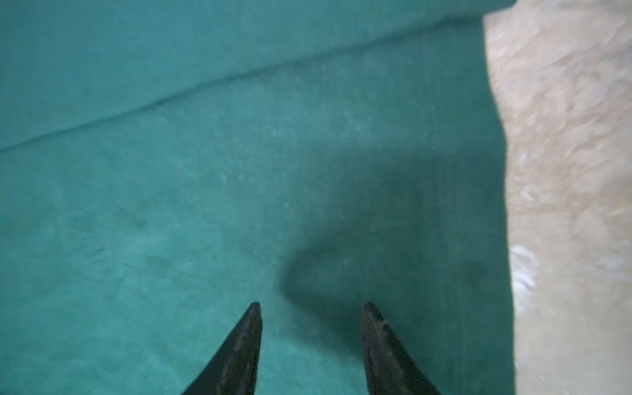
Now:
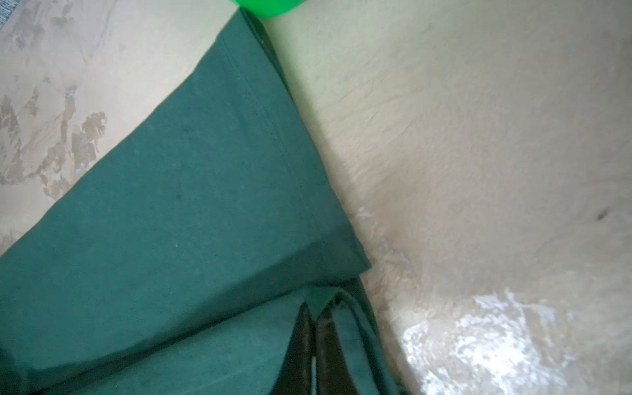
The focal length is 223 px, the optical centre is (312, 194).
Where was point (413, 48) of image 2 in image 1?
out of view
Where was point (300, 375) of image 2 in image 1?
on the gripper
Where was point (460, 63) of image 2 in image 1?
out of view
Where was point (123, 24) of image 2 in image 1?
out of view
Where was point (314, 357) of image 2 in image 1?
on the gripper
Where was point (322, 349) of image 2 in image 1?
on the gripper
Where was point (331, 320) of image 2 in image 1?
on the gripper
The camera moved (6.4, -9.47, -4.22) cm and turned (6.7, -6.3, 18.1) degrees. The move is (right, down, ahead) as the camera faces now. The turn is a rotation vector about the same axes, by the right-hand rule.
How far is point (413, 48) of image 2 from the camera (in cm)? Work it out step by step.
In image 1: out of view, so can't triangulate
Depth by eye ≈ 11.0 cm
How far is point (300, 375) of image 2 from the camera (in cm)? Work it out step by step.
In image 1: it moves with the camera, so can't triangulate
Depth by eye ≈ 6.0 cm
